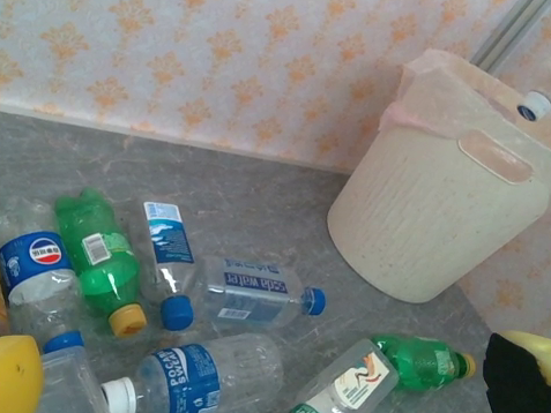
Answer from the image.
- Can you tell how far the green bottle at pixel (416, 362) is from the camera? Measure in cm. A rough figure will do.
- 52 cm
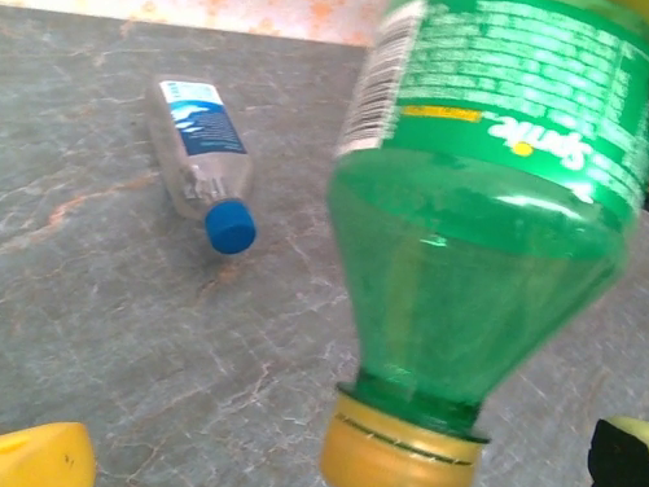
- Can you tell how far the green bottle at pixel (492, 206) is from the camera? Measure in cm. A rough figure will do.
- 9 cm
